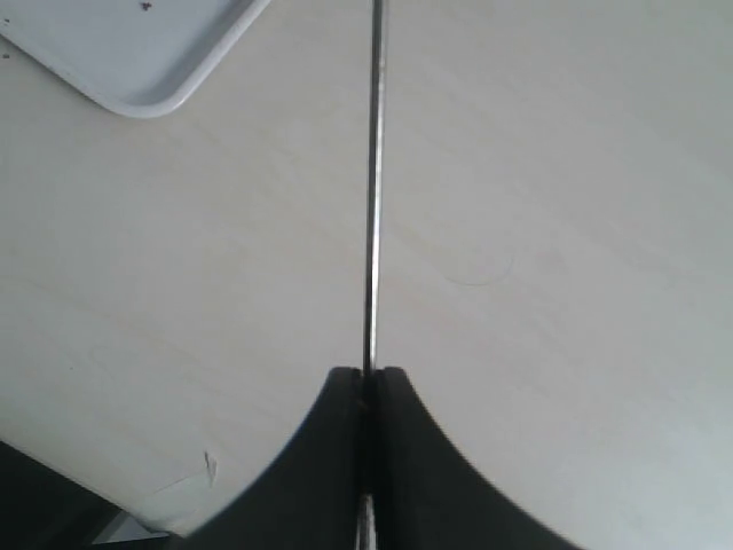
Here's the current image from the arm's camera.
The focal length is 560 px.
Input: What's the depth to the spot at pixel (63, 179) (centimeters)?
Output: 30.4
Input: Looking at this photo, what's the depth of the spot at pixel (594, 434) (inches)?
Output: 13.3
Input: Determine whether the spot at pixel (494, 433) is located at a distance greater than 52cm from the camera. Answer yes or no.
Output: No
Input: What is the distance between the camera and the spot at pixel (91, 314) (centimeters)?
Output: 29.8
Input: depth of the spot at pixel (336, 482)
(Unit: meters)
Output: 0.075
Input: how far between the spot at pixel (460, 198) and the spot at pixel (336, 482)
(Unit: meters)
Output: 0.282
